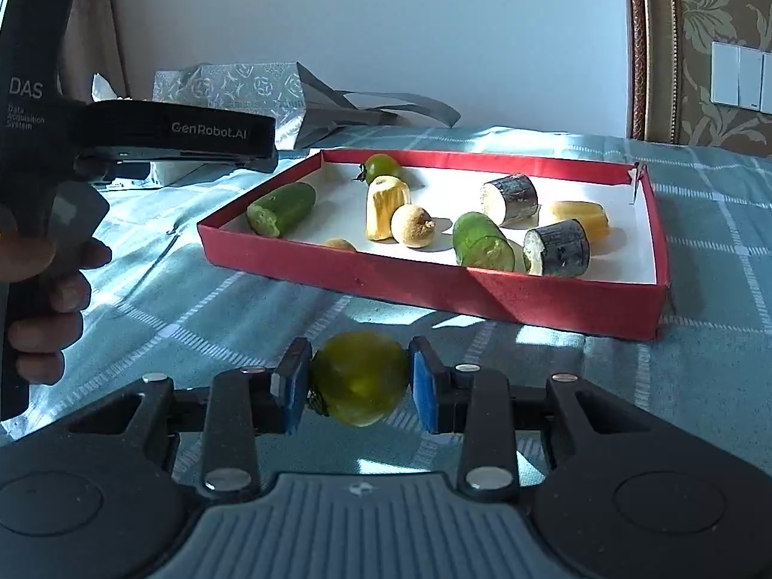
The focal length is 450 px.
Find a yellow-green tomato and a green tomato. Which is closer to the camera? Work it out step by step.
Yellow-green tomato: at (358, 370), depth ≈ 11.8 cm
Green tomato: at (374, 161), depth ≈ 41.1 cm
Comparison: 11.8 < 41.1
Closer to the camera: yellow-green tomato
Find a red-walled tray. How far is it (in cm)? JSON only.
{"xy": [626, 311], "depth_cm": 19.1}
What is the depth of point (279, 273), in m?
0.298
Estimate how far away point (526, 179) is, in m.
0.321
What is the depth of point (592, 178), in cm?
34.3
